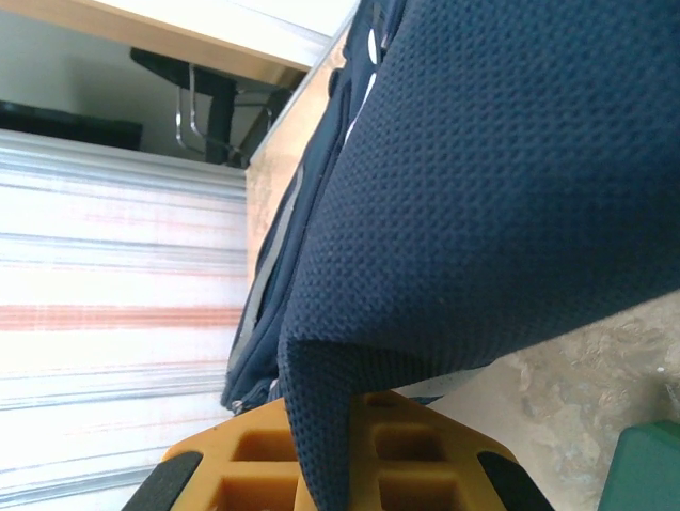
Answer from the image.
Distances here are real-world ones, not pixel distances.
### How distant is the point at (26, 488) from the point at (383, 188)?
685 millimeters

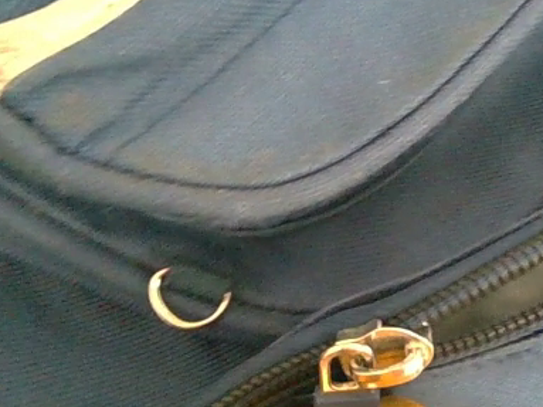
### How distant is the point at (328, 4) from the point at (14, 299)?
79 millimeters

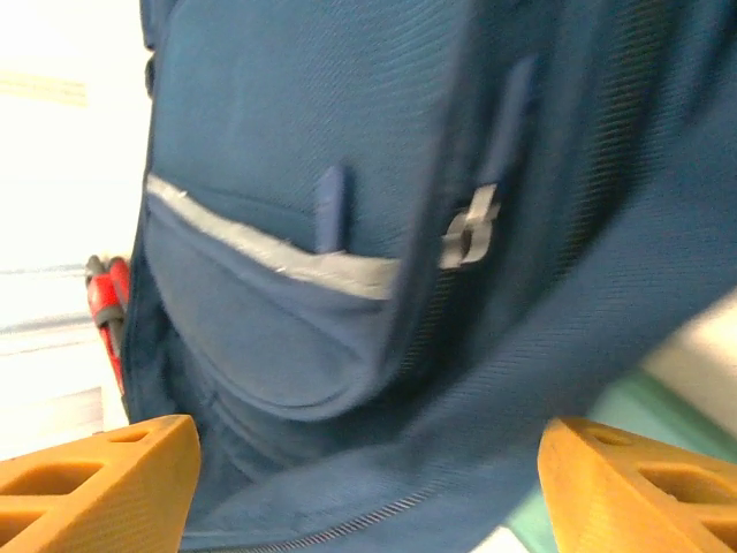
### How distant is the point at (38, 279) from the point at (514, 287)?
642 millimeters

